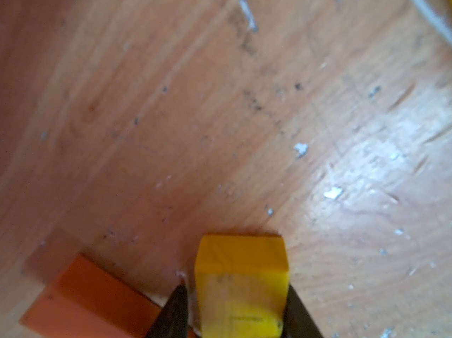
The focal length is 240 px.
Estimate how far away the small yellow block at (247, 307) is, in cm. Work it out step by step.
Real size ≈ 2.7 cm
Opposite edges: (199, 306), (284, 308)
Size in the image = √((284 - 199)² + (308 - 306)²) = 85 px
Depth = focal length · real size / size in the image = 240 · 2.7 / 85 = 7.6 cm
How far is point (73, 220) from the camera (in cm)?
8.3
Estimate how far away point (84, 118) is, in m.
0.07
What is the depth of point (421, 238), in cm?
7.8
